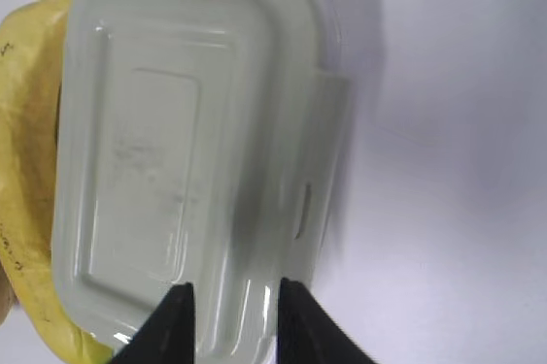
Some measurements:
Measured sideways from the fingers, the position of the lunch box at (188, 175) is 1.4 centimeters to the left.
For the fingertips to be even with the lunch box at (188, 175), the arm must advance 4.8 centimeters.
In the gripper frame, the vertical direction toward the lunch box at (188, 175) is up.
